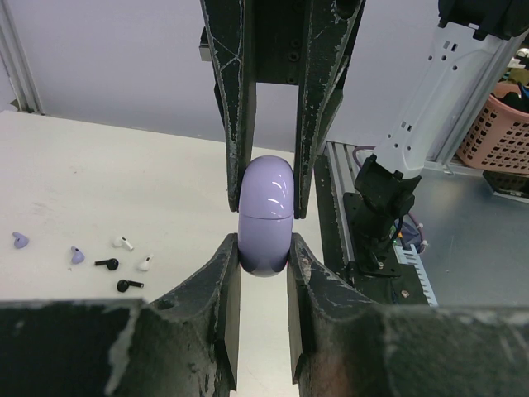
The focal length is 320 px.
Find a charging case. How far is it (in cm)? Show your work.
Location: (266, 211)
Endpoints: (266, 155), (266, 276)
Size in pixels = 276 - 155 = 121 px
True size ~ 4.6 cm
Distance = focal length * true size / size in pixels = 320 * 4.6 / 121 = 12.2 cm
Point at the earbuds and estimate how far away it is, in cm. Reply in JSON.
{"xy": [106, 263], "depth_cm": 44.6}
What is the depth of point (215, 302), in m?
0.076
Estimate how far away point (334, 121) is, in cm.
78.6
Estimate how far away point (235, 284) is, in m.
0.089
